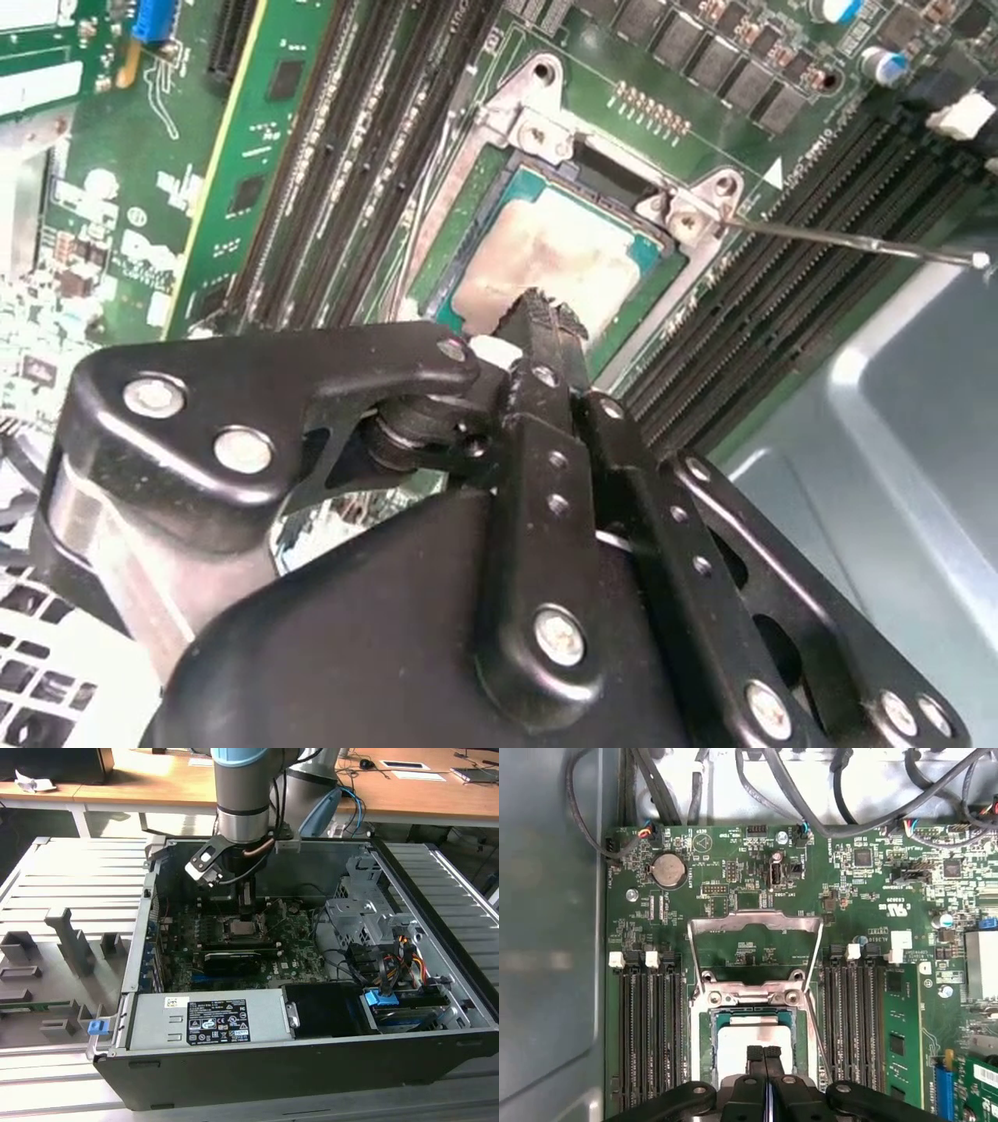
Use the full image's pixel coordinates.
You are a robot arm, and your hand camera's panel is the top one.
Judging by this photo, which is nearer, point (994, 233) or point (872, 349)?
point (994, 233)

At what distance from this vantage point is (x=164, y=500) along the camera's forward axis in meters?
0.064

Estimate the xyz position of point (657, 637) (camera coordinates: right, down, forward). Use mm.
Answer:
(20, 34, 78)

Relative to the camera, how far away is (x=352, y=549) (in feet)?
0.224

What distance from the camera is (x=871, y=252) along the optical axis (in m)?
0.171

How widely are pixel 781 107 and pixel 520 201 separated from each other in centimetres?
6.6

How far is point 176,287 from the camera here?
14.9 centimetres

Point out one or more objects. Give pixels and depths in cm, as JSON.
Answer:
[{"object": "cpu", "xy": [570, 258], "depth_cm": 16.8}]

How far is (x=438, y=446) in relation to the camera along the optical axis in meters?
0.111

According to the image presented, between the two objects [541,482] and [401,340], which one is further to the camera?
[401,340]

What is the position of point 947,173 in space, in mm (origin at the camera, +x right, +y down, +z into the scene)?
(115, -50, 156)

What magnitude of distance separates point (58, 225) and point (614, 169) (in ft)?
0.523

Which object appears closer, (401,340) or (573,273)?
(401,340)

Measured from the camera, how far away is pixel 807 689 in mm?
92

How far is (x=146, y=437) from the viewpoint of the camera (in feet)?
0.208

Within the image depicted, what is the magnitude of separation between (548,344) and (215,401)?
0.079m

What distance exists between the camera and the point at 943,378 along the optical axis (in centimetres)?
15.9

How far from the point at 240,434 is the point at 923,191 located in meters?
0.175
